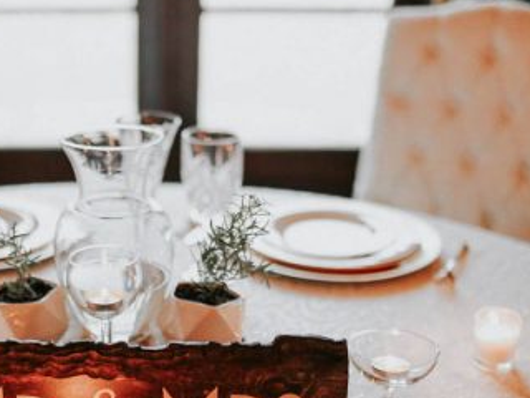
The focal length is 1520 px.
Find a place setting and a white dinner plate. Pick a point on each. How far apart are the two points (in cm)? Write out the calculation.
Place setting: pixel (346, 242), depth ≈ 224.0 cm
White dinner plate: pixel (370, 267), depth ≈ 212.7 cm
Difference across the image ≈ 3.8 cm
Depth difference = 224.0 - 212.7 = 11.3 cm
Total distance = √(difference across the image² + depth difference²) = √(3.8² + 11.3²) = 11.9 cm
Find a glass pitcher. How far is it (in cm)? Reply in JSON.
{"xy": [118, 218], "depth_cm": 182.6}
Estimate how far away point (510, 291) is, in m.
2.100
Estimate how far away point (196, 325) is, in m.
1.849
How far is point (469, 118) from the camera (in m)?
2.751
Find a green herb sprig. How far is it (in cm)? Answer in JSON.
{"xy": [232, 244], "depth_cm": 179.7}
